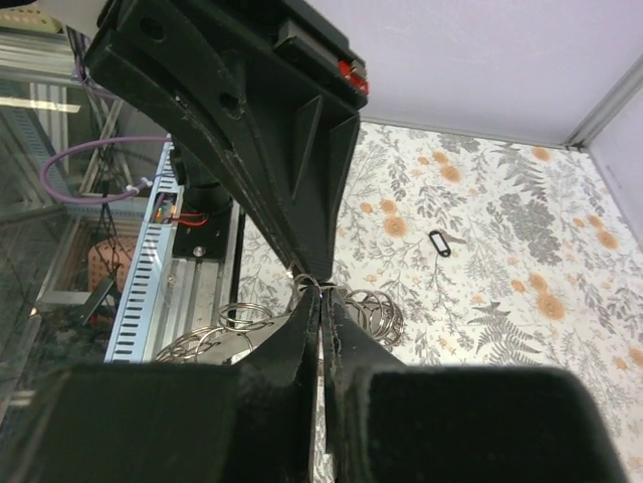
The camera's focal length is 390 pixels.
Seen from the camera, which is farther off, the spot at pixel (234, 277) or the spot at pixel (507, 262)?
spot at pixel (507, 262)
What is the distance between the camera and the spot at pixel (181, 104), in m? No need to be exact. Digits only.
0.15
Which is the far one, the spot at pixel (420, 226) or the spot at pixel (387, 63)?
spot at pixel (387, 63)
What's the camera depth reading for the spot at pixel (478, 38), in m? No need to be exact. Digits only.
0.69
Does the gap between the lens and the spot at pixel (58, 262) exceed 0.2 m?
Yes.
